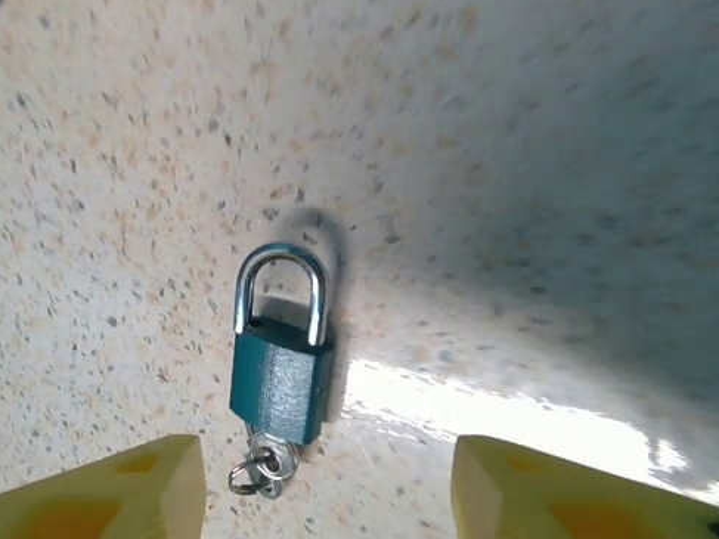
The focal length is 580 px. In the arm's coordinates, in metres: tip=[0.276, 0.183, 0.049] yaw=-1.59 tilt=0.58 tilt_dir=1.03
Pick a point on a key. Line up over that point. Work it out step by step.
Key: at (260, 468)
Spot straight below the gripper: (419, 375)
Gap right in the image ~ -0.042 m
Gap up in the image ~ -0.033 m
Image right, in the arm's axes = (cos(yaw), sin(yaw)) = (cos(-1.59), sin(-1.59)) = (-0.019, -1.000)
Image up, in the arm's axes = (-sin(yaw), cos(yaw)) = (1.000, -0.019)
Move = gap right * image right + gap up * image up = -0.042 * (-0.019, -1.000) + (-0.033) * (1.000, -0.019) = (-0.032, 0.043) m
Target = tip + move = (0.276, 0.183) + (-0.032, 0.043) = (0.244, 0.226) m
Distance to move = sqrt((-0.032)**2 + 0.043**2) = 0.054 m
Lined up already (within 0.02 m)? 0.054 >= 0.02, so no
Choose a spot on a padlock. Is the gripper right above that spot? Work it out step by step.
Padlock: at (282, 369)
Spot straight below the gripper: (419, 375)
Gap right in the image ~ -0.029 m
Gap up in the image ~ -0.001 m
Image right, in the arm's axes = (cos(yaw), sin(yaw)) = (cos(-1.59), sin(-1.59)) = (-0.019, -1.000)
Image up, in the arm's axes = (-sin(yaw), cos(yaw)) = (1.000, -0.019)
Move = gap right * image right + gap up * image up = -0.029 * (-0.019, -1.000) + (-0.001) * (1.000, -0.019) = (0.000, 0.029) m
Target = tip + move = (0.276, 0.183) + (0.000, 0.029) = (0.276, 0.212) m
Distance to move = sqrt(0.000**2 + 0.029**2) = 0.029 m
Lined up (within 0.02 m)? 0.029 >= 0.02, so no
